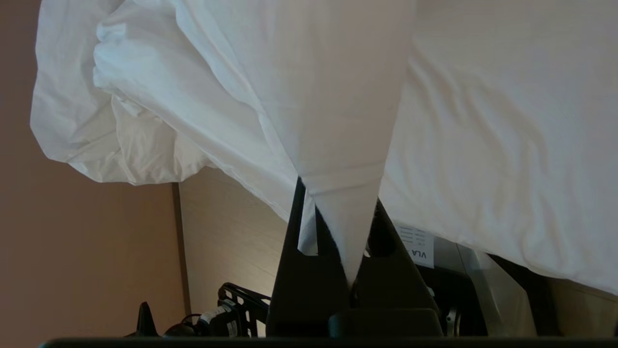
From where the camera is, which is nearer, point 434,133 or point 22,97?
point 434,133

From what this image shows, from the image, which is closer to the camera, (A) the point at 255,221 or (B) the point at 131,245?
(A) the point at 255,221

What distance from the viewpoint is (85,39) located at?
1.759 feet

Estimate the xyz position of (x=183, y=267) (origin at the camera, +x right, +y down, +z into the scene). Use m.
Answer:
(-0.841, 0.620, 2.110)

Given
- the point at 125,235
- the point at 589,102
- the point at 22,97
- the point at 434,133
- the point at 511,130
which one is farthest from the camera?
the point at 125,235

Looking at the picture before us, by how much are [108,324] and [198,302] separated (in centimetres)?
59.1

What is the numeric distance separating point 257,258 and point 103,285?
3.056 feet

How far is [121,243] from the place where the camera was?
180.7 cm

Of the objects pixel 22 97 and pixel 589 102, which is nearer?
pixel 589 102

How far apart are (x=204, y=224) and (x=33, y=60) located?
1143 millimetres

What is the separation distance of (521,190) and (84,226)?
78.14 inches

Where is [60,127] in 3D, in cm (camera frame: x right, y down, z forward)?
(-47.5, -9.0, 59.8)

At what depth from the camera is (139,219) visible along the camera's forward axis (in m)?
1.863

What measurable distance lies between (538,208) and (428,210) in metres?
0.097

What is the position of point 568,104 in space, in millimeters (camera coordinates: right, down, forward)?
(194, -53, 231)

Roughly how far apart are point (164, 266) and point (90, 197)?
62.5 cm

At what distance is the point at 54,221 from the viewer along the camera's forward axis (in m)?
1.572

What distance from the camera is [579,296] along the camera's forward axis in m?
0.689

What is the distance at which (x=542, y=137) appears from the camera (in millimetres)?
245

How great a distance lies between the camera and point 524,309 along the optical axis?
57.9 cm

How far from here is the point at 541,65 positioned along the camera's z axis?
0.238 meters

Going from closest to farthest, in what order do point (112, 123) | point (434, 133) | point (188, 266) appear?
point (434, 133) → point (112, 123) → point (188, 266)

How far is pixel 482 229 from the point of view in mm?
297
